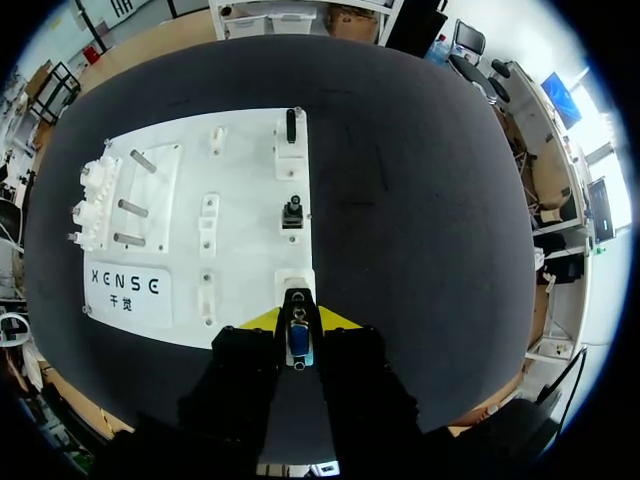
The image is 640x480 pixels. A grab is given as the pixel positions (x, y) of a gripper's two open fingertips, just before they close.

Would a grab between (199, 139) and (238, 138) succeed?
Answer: Yes

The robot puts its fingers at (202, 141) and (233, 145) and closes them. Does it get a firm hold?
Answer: Yes

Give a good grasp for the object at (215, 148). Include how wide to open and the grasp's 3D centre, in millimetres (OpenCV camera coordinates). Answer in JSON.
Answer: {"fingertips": [[203, 141], [232, 142]], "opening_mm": 34, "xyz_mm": [-94, -96, 193]}

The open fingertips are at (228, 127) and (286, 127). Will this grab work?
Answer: No

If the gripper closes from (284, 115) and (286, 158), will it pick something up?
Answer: Yes

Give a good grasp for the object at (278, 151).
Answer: [[259, 135], [320, 139]]

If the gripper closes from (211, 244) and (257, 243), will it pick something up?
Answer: No

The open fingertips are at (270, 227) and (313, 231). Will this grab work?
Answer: Yes

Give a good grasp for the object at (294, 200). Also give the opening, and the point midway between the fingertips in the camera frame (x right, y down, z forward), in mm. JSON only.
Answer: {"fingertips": [[268, 219], [314, 217]], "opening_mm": 40, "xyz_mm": [-14, -13, 183]}

